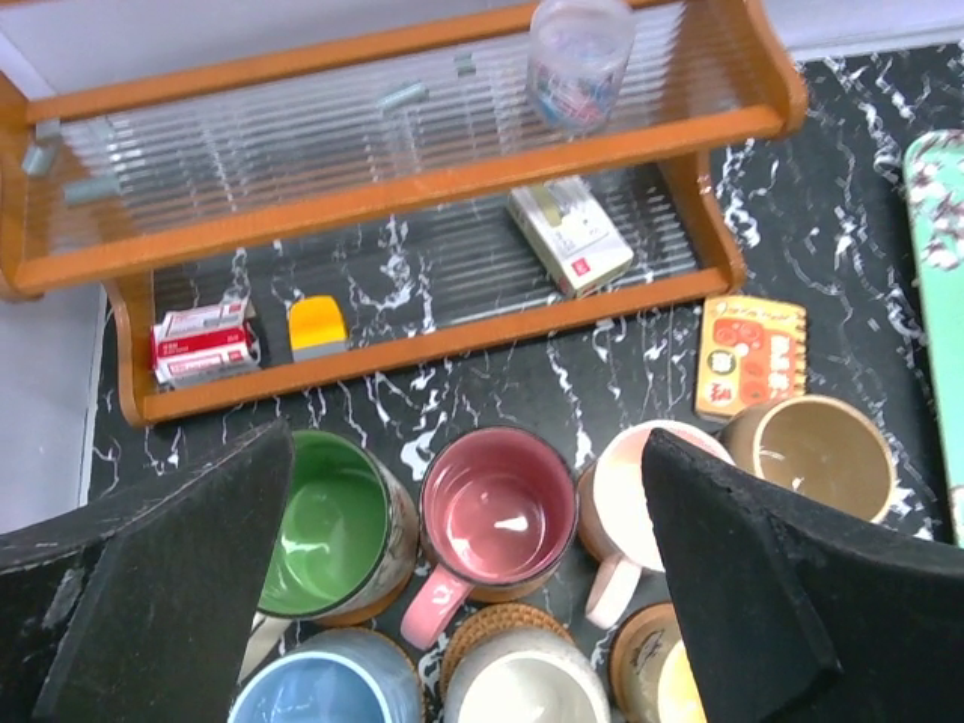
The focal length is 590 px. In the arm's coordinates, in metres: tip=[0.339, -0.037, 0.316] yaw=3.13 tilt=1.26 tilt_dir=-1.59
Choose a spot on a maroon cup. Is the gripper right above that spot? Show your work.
Maroon cup: pixel (497, 514)
Going straight down, the gripper lands at: (471, 548)
Error right in the image: about 0.019 m
Error up in the image: about 0.023 m
Image right, in the arm's axes = (cos(yaw), sin(yaw)) = (cos(3.13), sin(3.13)) = (-1.000, 0.012)
Image up, in the arm's axes = (-sin(yaw), cos(yaw)) = (-0.012, -1.000)
Move = error right * image right + error up * image up = 0.019 * (-1.000, 0.012) + 0.023 * (-0.012, -1.000) = (-0.019, -0.023) m
Goal = tip + move = (0.339, -0.037) + (-0.019, -0.023) = (0.320, -0.060) m
Length of the move = sqrt((-0.019)^2 + (-0.023)^2) = 0.030 m
Lined up (within 0.02 m)? 0.030 >= 0.02, so no
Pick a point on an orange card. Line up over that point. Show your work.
Orange card: pixel (749, 356)
Going straight down, the gripper lands at: (471, 548)
Error right in the image: about 0.219 m
Error up in the image: about 0.145 m
Image right, in the arm's axes = (cos(yaw), sin(yaw)) = (cos(3.13), sin(3.13)) = (-1.000, 0.012)
Image up, in the arm's axes = (-sin(yaw), cos(yaw)) = (-0.012, -1.000)
Move = error right * image right + error up * image up = 0.219 * (-1.000, 0.012) + 0.145 * (-0.012, -1.000) = (-0.221, -0.142) m
Goal = tip + move = (0.339, -0.037) + (-0.221, -0.142) = (0.118, -0.179) m
Length of the move = sqrt((-0.221)^2 + (-0.142)^2) = 0.263 m
Lined up before moving (within 0.02 m)? 0.263 >= 0.02, so no
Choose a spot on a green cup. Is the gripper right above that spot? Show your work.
Green cup: pixel (324, 520)
Going straight down, the gripper lands at: (471, 548)
Error right in the image: about -0.105 m
Error up in the image: about 0.020 m
Image right, in the arm's axes = (cos(yaw), sin(yaw)) = (cos(3.13), sin(3.13)) = (-1.000, 0.012)
Image up, in the arm's axes = (-sin(yaw), cos(yaw)) = (-0.012, -1.000)
Move = error right * image right + error up * image up = -0.105 * (-1.000, 0.012) + 0.020 * (-0.012, -1.000) = (0.105, -0.021) m
Goal = tip + move = (0.339, -0.037) + (0.105, -0.021) = (0.444, -0.058) m
Length of the move = sqrt(0.105^2 + (-0.021)^2) = 0.107 m
Lined up (within 0.02 m)? 0.107 >= 0.02, so no
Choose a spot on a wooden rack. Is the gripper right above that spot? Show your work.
Wooden rack: pixel (405, 181)
Going straight down, the gripper lands at: (471, 548)
Error right in the image: about -0.038 m
Error up in the image: about 0.199 m
Image right, in the arm's axes = (cos(yaw), sin(yaw)) = (cos(3.13), sin(3.13)) = (-1.000, 0.012)
Image up, in the arm's axes = (-sin(yaw), cos(yaw)) = (-0.012, -1.000)
Move = error right * image right + error up * image up = -0.038 * (-1.000, 0.012) + 0.199 * (-0.012, -1.000) = (0.036, -0.199) m
Goal = tip + move = (0.339, -0.037) + (0.036, -0.199) = (0.375, -0.236) m
Length of the move = sqrt(0.036^2 + (-0.199)^2) = 0.202 m
Lined up (within 0.02 m)? 0.202 >= 0.02, so no
